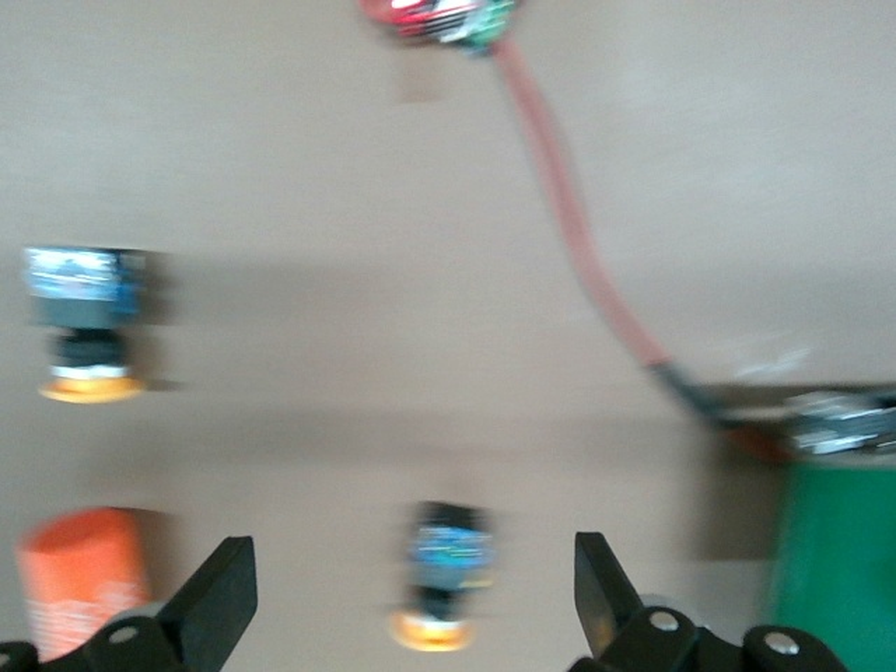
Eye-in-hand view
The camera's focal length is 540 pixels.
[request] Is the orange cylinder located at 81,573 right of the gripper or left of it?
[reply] I'm going with left.
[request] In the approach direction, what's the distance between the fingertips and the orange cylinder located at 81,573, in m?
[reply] Estimated 0.12 metres.
